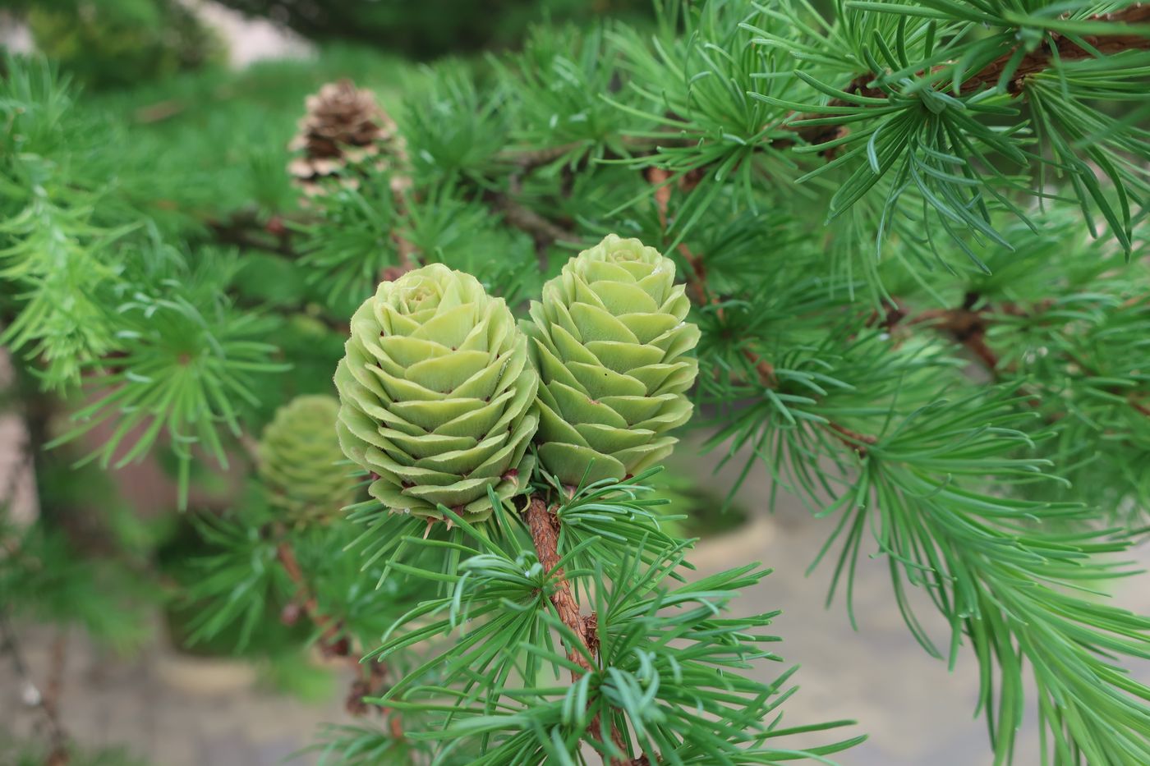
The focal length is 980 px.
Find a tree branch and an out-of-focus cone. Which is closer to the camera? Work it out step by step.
Tree branch: at (313, 606), depth ≈ 16.8 cm
Out-of-focus cone: at (342, 138), depth ≈ 19.2 cm
Depths: 16.8 < 19.2
Closer to the camera: tree branch
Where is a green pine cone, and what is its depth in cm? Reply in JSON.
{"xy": [437, 395], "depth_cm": 10.4}
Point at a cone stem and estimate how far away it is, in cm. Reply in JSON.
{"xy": [568, 607], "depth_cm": 10.2}
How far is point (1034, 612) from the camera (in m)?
0.125
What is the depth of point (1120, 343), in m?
0.154
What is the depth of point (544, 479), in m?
0.115
